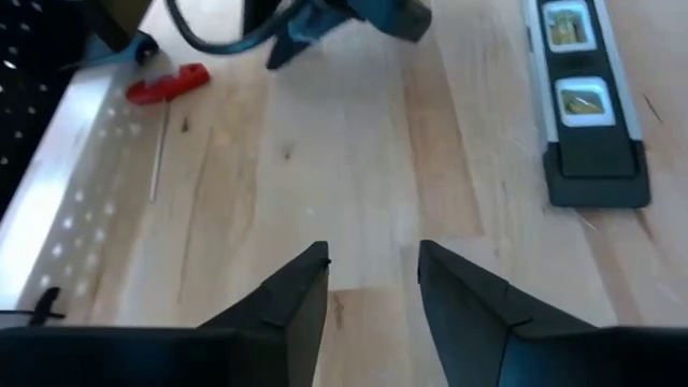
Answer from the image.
Prompt: whats the distance gripper tips -> the thin silver shaft
1. 26.8 cm
2. 16.1 cm
3. 9.6 cm
Response: 1

Prompt: How far left or right, up or down, and forward or back must the fingertips move to reach the black-and-silver bar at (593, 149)?
1. right 10.8 cm, up 2.0 cm and forward 6.6 cm
2. left 10.8 cm, up 2.0 cm and forward 6.6 cm
Response: 1

